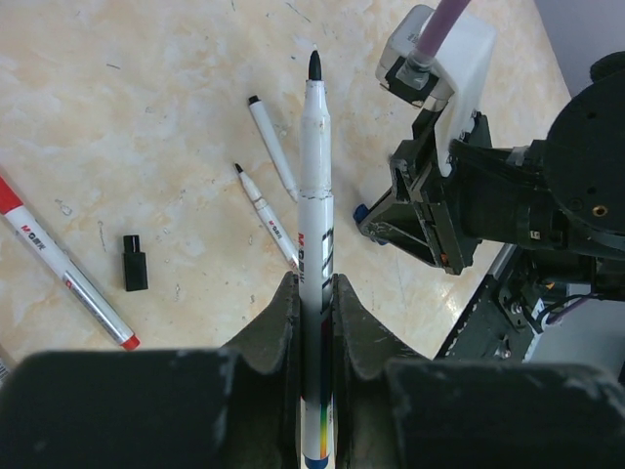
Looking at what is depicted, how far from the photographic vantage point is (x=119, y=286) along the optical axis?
23.0 cm

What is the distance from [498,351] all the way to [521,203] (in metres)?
0.291

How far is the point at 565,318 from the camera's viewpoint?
0.530 m

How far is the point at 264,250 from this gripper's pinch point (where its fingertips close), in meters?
0.141

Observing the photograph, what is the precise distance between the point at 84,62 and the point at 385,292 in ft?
0.927

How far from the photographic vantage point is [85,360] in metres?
0.034

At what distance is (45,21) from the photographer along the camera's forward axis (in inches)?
8.38

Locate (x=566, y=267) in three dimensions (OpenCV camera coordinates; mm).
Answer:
(287, 37, 435)

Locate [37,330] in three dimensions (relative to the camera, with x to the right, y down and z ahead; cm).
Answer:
(-15.4, 5.2, 20.7)

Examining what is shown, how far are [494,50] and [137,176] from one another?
43.7 cm

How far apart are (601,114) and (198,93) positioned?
22.7 cm

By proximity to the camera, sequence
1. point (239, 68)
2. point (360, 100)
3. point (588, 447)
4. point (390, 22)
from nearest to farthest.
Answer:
point (588, 447)
point (239, 68)
point (360, 100)
point (390, 22)

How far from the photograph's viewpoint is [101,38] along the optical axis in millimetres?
228

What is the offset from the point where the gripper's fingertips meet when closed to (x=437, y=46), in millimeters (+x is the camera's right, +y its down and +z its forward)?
(53, -104, 21)

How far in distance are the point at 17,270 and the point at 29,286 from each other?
11 mm

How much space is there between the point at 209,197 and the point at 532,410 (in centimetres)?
25.2

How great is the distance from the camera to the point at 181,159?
25.2cm

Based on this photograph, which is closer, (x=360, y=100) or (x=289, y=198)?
(x=289, y=198)

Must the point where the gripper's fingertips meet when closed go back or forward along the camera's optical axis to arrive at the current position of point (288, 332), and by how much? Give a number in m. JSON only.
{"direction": "back", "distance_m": 0.060}

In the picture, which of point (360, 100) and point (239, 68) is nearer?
point (239, 68)

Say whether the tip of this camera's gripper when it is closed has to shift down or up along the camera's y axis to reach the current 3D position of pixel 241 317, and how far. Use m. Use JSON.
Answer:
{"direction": "down", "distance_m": 0.039}

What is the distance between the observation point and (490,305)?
43.1cm

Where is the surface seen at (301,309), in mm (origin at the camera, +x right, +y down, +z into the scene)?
(-5, 22, 112)

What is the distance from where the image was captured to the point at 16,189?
20.4 cm

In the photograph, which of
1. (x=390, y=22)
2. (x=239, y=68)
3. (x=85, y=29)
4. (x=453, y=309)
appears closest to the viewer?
(x=85, y=29)

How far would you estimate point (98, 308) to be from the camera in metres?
0.215

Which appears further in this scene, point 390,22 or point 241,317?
point 390,22
